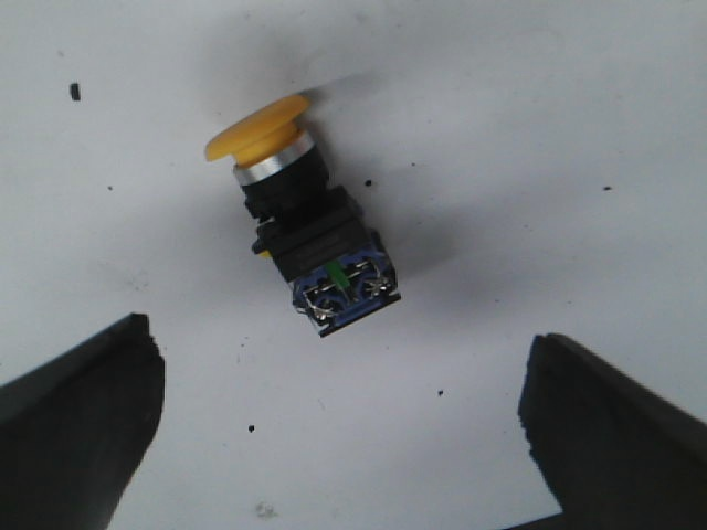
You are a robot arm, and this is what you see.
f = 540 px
| camera depth of pixel <383, 405> (millimetres) | 231 |
| pixel <125, 251> depth (millimetres) | 207 |
| distance between pixel <298, 478> and pixel <391, 60> (millimetres) | 178 |
| depth at pixel <201, 339> (millimetres) | 218 |
| pixel <38, 276> camera range (millimetres) | 207 |
| sensor-to-pixel <373, 369> distance (millimetres) | 226 |
| pixel <298, 478> camera depth (millimetres) | 237 |
